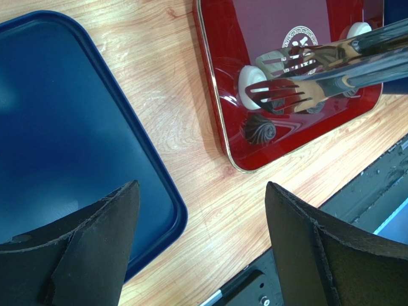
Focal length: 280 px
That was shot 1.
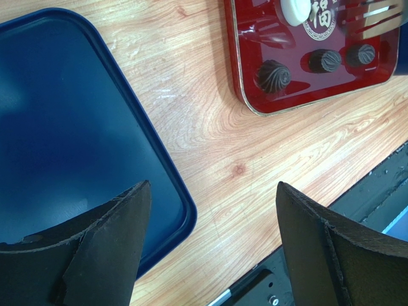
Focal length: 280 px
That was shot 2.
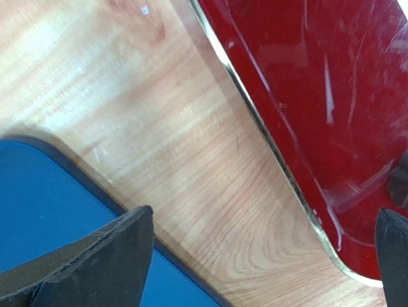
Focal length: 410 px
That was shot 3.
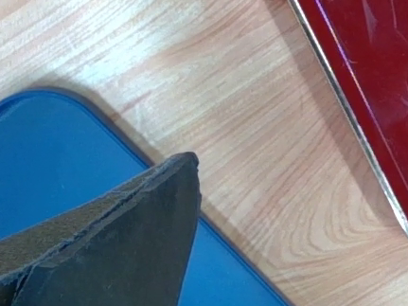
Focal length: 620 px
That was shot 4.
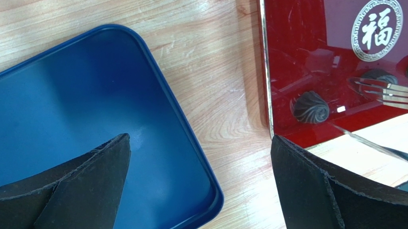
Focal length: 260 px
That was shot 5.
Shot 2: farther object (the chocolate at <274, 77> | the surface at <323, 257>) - The chocolate at <274, 77>.
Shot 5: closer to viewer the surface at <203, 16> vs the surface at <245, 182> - The surface at <203, 16>.
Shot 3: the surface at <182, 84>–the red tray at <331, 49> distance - 60mm.
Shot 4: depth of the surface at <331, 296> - 255mm.
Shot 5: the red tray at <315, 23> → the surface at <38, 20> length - 198mm.
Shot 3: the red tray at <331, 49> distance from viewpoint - 154mm.
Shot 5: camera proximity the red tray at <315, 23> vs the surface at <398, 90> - The red tray at <315, 23>.
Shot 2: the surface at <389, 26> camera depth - 290mm.
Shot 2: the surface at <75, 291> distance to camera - 69mm.
